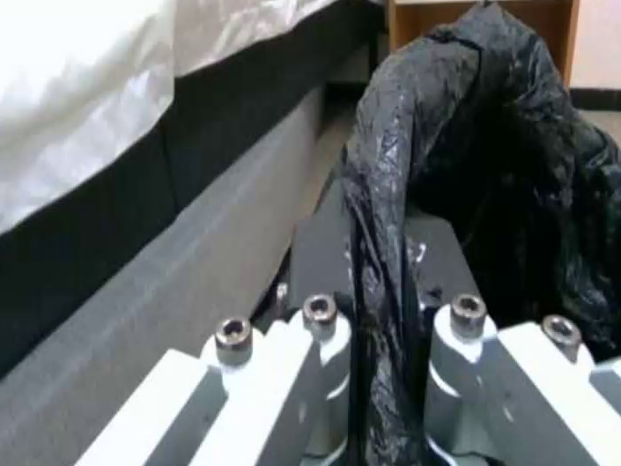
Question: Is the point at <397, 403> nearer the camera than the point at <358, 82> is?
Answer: Yes

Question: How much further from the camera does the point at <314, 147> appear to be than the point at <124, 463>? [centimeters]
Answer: 106.5 cm

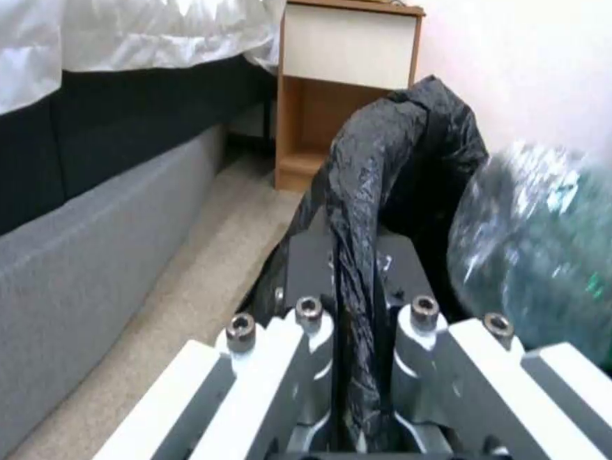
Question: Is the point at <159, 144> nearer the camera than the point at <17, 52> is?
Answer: No

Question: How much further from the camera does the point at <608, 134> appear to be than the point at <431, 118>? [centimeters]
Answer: 96.9 cm

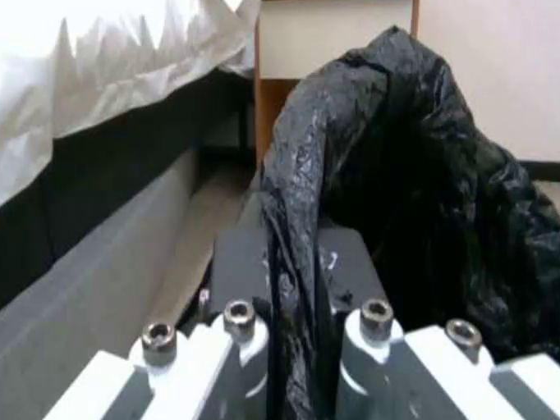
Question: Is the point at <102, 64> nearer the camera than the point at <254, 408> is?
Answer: No

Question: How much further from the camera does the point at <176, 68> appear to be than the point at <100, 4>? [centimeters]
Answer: 24.9 cm

